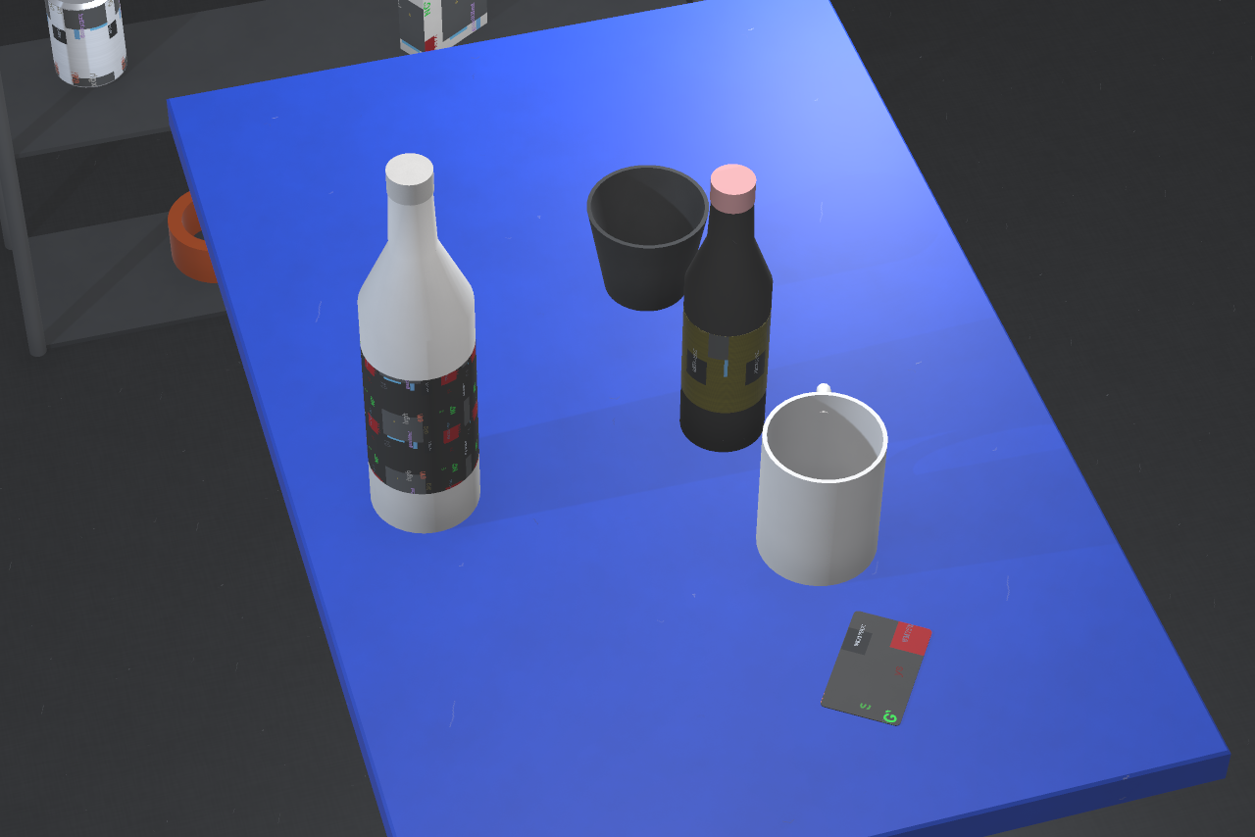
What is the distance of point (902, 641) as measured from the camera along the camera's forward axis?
2.187 meters

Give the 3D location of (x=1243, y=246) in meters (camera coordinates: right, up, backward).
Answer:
(0.679, 0.190, -3.623)

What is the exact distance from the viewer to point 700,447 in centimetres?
230.7

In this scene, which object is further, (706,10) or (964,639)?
(706,10)

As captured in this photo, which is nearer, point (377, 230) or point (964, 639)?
point (964, 639)

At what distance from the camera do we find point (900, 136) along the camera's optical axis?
8.315ft

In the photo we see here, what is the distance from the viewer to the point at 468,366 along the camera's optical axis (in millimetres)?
2158

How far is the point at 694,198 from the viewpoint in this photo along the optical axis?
2.386 meters

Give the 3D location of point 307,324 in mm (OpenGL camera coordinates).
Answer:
(-232, 68, -2386)

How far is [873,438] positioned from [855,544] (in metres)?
0.072

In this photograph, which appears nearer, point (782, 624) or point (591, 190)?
point (782, 624)

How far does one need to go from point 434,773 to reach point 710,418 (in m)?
0.339

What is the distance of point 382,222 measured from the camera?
2461 mm

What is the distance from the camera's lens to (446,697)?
215.1cm

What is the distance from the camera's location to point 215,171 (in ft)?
8.197

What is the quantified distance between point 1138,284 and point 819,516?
1489mm

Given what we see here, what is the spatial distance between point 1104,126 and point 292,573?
3.648 ft
